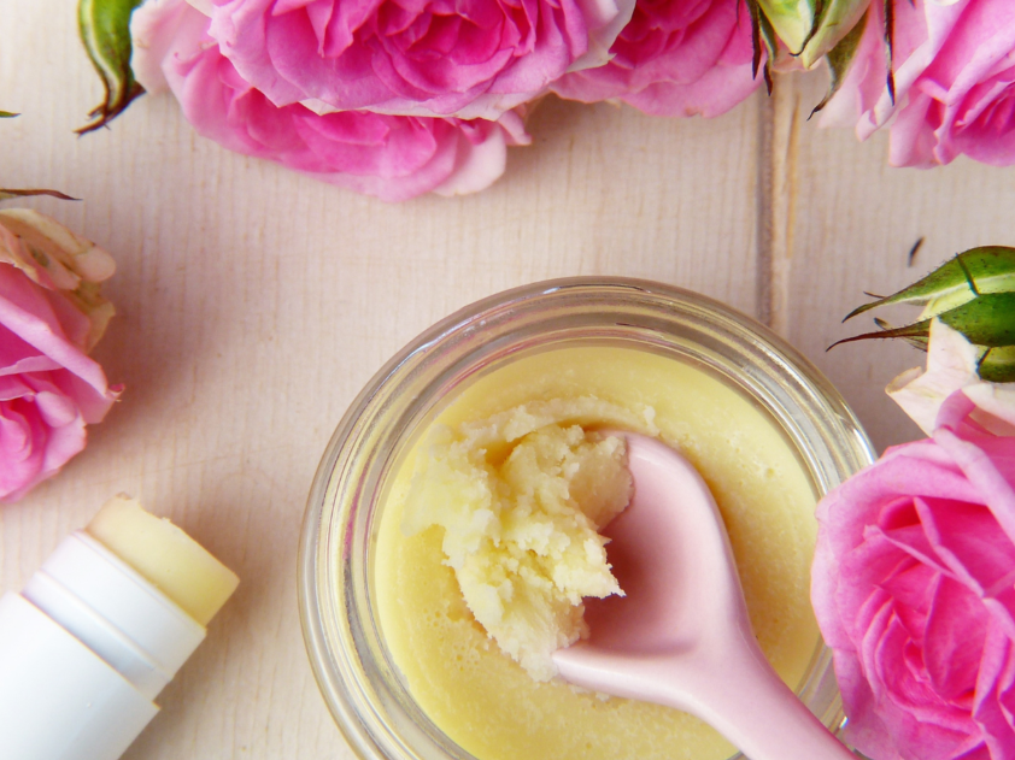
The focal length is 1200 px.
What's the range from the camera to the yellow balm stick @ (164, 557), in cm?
About 12.8 centimetres

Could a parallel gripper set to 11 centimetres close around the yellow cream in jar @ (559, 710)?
Yes

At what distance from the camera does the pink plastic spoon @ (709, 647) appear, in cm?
About 12.1 centimetres

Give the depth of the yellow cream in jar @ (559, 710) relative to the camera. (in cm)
About 12.8 centimetres

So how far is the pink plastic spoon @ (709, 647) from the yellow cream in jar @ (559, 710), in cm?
About 1.9 centimetres

